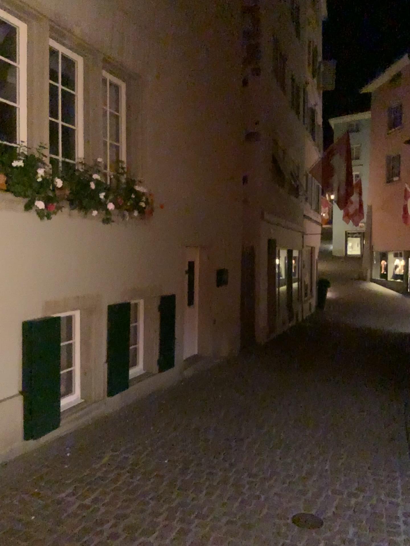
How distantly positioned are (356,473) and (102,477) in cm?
202

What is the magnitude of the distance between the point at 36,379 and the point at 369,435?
10.6ft

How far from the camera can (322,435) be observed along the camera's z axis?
14.8 feet

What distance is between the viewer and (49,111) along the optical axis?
14.0 ft

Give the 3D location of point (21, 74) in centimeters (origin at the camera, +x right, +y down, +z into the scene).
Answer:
(-154, -162, 386)

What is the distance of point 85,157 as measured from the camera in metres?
4.79

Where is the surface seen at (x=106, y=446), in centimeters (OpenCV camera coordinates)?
(-87, 160, 410)

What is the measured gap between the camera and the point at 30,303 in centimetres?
402

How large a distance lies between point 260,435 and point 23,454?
84.7 inches

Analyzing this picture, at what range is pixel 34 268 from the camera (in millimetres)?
4031

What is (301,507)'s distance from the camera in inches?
124

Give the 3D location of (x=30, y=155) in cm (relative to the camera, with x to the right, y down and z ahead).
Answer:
(-143, -91, 375)

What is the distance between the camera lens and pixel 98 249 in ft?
16.0

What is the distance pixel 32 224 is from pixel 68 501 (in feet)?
7.26

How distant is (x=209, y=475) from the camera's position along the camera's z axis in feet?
11.6

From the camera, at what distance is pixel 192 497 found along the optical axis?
10.5ft
